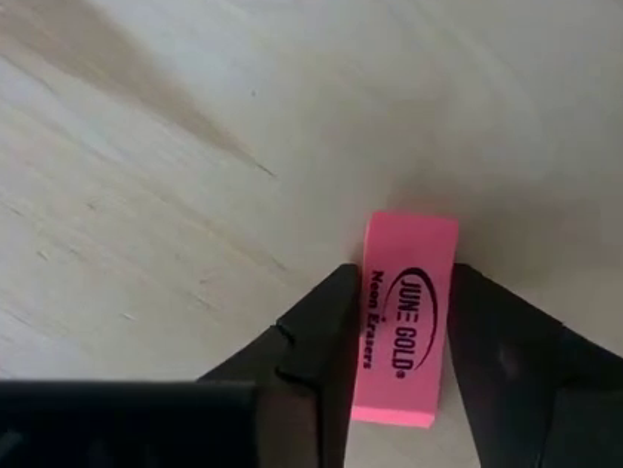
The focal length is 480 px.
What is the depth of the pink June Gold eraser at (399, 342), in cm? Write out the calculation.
Actual size: about 4.3 cm
Endpoints: (392, 423), (412, 216)
Size in pixels = sqrt((412 - 392)^2 + (423 - 216)^2) = 208 px
Distance = focal length * actual size / size in pixels = 480 * 4.3 / 208 = 9.9 cm
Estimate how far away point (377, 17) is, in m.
0.103
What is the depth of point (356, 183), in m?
0.108
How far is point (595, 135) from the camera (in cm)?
10.7
